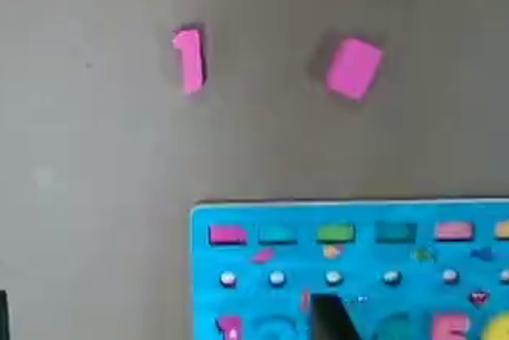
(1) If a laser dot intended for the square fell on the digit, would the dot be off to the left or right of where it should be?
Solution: Left.
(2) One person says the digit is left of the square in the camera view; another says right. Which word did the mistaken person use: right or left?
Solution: Right.
